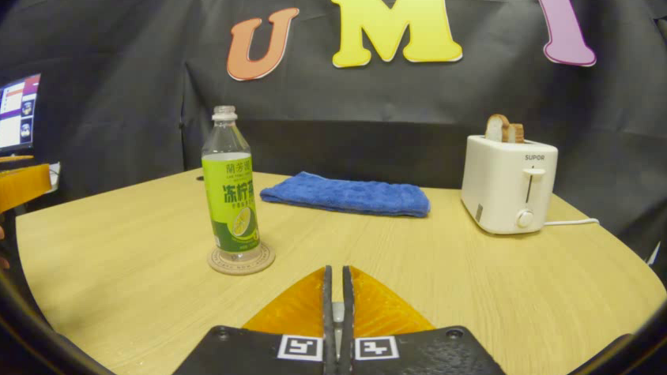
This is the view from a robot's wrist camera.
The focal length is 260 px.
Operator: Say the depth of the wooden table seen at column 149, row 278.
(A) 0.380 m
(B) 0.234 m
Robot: (B)
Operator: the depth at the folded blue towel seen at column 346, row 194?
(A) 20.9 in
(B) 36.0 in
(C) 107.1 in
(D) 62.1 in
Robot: (A)
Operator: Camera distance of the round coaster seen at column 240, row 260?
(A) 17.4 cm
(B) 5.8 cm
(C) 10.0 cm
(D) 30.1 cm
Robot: (D)
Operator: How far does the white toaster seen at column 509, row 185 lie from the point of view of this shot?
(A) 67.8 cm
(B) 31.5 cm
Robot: (B)
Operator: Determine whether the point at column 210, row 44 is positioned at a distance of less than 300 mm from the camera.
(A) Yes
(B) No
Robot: (B)
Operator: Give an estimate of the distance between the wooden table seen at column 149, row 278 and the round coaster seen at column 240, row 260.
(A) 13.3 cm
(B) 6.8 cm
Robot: (A)
